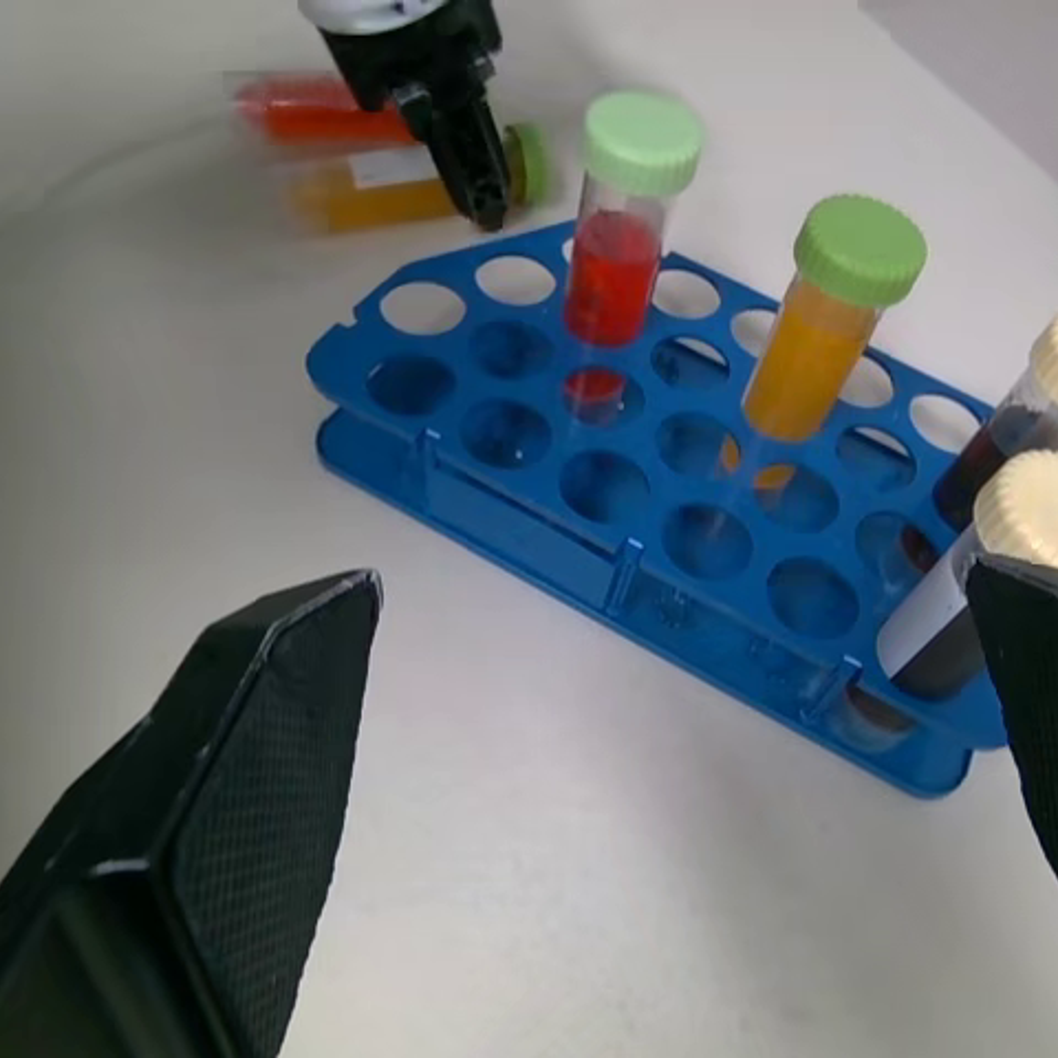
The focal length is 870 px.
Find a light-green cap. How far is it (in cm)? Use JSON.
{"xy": [527, 133], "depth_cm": 39.1}
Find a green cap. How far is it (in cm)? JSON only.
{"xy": [644, 137], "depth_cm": 23.9}
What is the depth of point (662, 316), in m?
0.309
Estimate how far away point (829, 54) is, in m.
0.524
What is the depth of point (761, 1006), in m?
0.233
